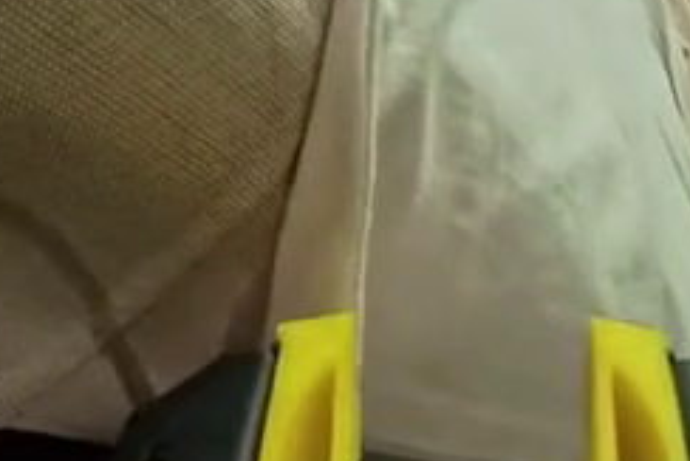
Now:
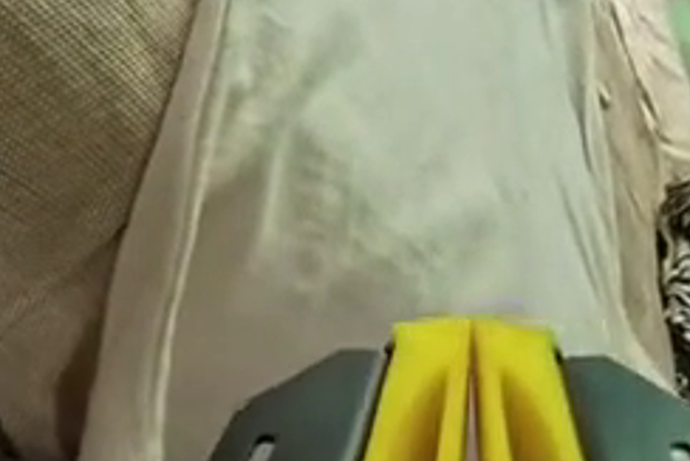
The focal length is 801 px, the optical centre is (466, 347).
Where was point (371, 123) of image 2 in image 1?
[503, 58]
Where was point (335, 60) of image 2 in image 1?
out of view
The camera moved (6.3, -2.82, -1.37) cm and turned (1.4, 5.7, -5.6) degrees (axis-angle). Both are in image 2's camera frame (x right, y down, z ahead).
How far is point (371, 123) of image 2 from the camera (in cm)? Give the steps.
Match in image 1: (503, 58)
Lens distortion: too large to triangulate
Depth ≈ 59.3 cm
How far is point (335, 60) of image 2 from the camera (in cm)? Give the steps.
Match in image 1: out of view, so can't triangulate
Depth ≈ 54.9 cm
